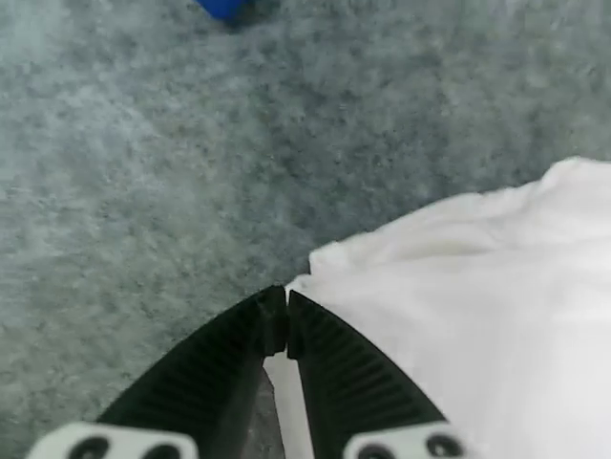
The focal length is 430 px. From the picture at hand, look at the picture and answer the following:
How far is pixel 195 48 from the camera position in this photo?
0.123 metres

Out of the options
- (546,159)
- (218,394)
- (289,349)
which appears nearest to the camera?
(218,394)

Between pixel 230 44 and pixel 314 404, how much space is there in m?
0.099

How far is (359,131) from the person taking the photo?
13.2 centimetres

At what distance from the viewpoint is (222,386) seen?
0.092m

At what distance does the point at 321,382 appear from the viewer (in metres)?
0.095

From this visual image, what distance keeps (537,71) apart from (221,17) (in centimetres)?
9.6

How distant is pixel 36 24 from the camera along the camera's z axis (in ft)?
0.383

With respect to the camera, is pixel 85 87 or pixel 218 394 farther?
pixel 85 87

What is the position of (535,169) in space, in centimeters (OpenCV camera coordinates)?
(7.1, -2.0, 14.0)

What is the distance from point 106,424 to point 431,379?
4.01 inches

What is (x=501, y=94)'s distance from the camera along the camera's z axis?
13.4 cm

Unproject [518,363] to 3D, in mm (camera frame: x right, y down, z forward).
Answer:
(69, 45, 145)

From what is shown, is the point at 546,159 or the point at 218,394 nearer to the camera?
the point at 218,394

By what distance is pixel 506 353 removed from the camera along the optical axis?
14.4 centimetres

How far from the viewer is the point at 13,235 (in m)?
0.126

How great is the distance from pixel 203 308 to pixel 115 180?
4.7 cm

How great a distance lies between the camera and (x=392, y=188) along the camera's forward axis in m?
0.137

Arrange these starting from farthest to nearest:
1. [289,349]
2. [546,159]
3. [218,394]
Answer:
[546,159], [289,349], [218,394]

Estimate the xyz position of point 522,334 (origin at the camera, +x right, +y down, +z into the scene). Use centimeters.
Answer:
(6.9, 3.4, 14.3)

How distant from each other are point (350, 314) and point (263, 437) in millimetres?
55

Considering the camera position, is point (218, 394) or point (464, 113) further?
point (464, 113)
